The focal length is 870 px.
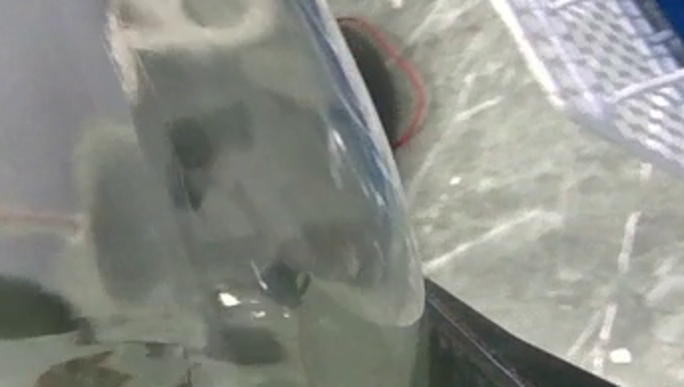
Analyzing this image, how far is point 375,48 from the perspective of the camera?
55.0 centimetres

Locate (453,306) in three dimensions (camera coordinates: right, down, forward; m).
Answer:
(0.015, 0.016, 0.127)

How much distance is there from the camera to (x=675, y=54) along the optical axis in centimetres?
31.0

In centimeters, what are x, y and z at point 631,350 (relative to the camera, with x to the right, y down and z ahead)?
(11.6, 6.4, 38.8)

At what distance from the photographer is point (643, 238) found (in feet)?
1.306

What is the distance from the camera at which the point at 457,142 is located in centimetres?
48.5

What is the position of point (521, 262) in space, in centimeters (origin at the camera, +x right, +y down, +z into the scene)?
(8.2, 3.2, 43.6)

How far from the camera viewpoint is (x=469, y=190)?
0.470 m

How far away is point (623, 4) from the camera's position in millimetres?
314

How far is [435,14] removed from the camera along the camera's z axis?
524 mm

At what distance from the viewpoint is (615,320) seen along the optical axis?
0.396 metres

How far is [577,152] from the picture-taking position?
1.420 feet
